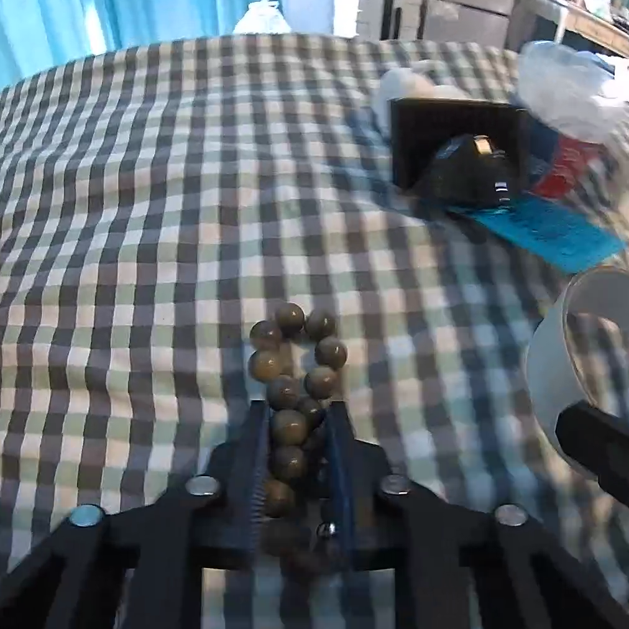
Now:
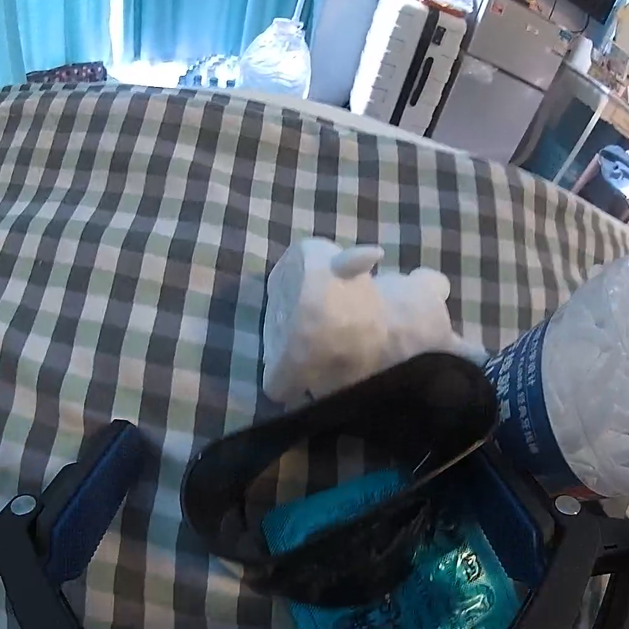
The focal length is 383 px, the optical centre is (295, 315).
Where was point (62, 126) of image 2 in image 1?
[200, 56]
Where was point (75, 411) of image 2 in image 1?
[291, 164]
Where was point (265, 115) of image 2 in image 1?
[331, 38]
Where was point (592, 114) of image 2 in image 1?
[557, 27]
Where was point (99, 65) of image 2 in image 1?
hidden
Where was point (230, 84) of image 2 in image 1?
hidden
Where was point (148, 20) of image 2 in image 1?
[125, 31]
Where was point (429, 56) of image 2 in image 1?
[397, 6]
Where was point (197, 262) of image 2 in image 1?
[328, 103]
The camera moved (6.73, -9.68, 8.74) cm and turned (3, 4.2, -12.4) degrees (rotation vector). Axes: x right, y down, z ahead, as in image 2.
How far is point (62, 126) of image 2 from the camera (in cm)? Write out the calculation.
Same point in image 1: (200, 56)
Lens distortion: too large to triangulate
Depth by eye: about 14.2 cm
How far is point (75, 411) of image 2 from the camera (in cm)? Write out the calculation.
Same point in image 1: (291, 164)
Lens distortion: too large to triangulate
Depth by eye: about 10.0 cm
